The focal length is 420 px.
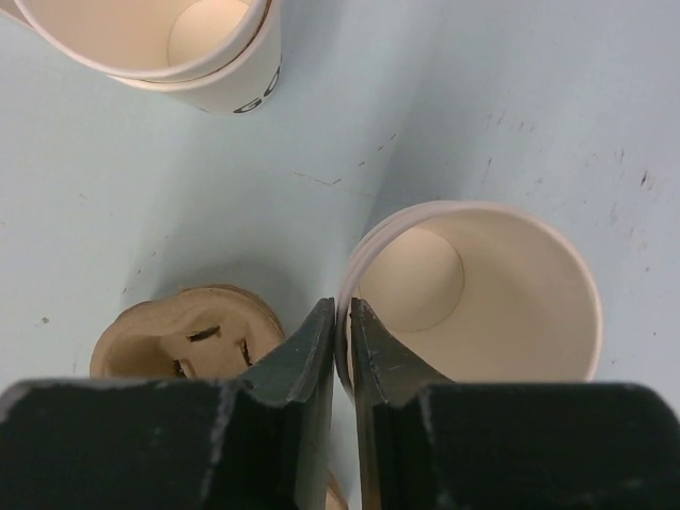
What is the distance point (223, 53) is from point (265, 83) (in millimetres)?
81

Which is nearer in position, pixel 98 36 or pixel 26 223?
pixel 98 36

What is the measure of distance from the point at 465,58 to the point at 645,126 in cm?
12.6

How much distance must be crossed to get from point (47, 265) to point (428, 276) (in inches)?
9.55

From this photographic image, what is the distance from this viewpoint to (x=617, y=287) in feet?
0.911

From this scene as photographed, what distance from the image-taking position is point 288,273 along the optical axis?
0.895ft

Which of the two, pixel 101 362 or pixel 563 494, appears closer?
pixel 563 494

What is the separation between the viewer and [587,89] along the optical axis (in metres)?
0.262

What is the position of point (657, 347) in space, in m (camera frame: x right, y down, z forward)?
(0.220, 0.064, 0.283)

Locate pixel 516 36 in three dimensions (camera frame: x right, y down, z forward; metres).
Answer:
(0.110, -0.136, 0.257)

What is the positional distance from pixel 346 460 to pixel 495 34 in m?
0.297

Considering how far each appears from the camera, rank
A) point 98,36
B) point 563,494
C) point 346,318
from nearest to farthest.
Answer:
point 563,494 < point 346,318 < point 98,36

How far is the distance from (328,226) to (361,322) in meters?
0.158

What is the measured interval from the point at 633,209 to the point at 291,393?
292 millimetres

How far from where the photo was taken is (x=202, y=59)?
0.137m

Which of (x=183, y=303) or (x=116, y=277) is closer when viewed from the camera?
(x=183, y=303)

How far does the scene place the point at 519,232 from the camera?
0.160 metres

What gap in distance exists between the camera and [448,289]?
237 mm

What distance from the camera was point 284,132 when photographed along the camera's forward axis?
0.262 metres

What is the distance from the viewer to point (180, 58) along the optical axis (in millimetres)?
236

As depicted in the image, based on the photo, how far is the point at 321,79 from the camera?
0.848 ft

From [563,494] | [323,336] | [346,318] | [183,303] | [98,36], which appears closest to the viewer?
[563,494]

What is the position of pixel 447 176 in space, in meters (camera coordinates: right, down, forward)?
(0.069, -0.050, 0.266)
